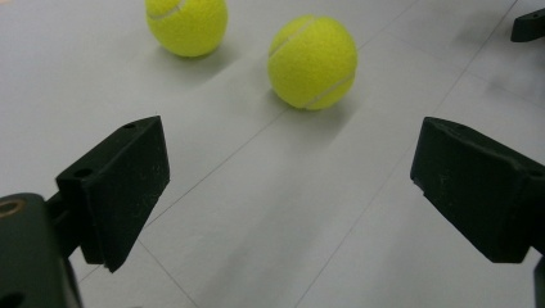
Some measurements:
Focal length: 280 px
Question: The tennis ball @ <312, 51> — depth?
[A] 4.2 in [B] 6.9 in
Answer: [B] 6.9 in

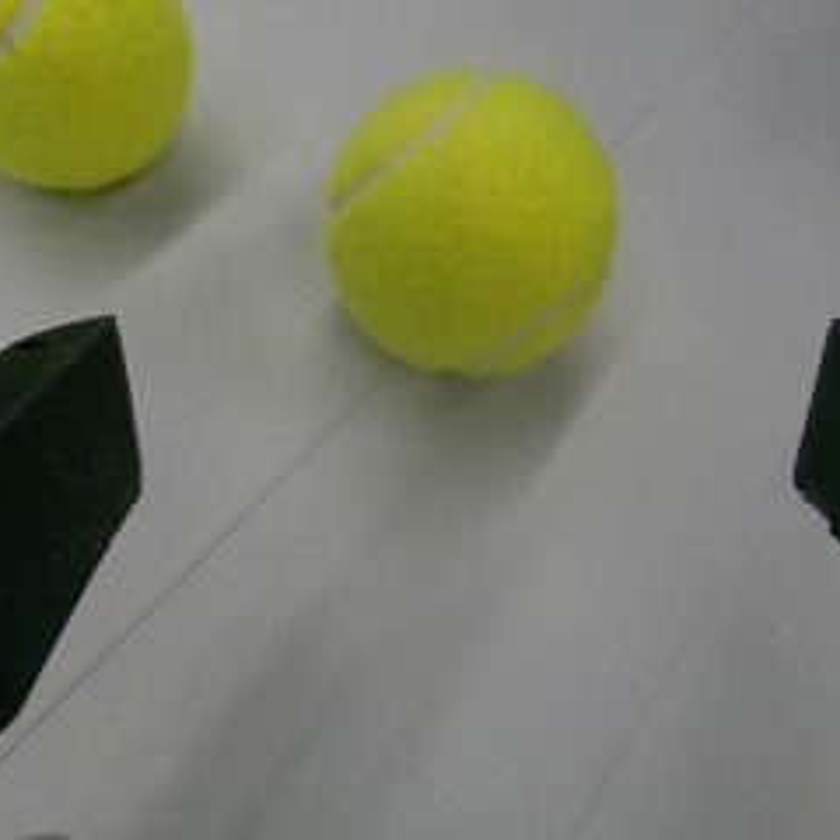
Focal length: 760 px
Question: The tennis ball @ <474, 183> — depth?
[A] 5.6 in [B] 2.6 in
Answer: [A] 5.6 in

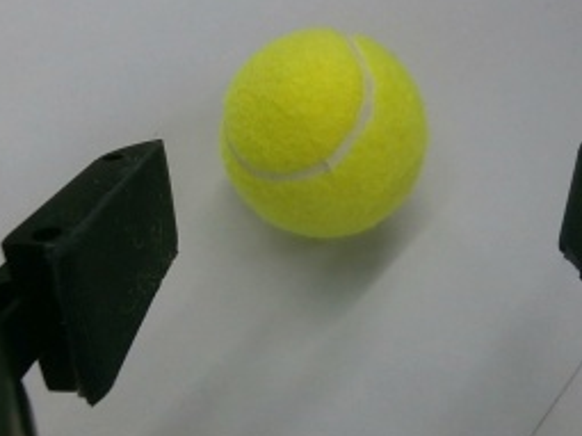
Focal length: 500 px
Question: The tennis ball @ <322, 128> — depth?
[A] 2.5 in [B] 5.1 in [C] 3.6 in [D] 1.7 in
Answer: [B] 5.1 in

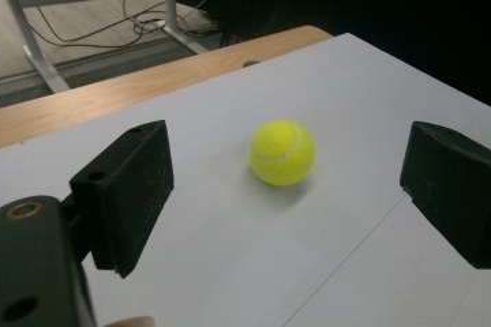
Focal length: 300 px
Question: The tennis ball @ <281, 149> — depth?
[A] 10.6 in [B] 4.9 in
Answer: [A] 10.6 in

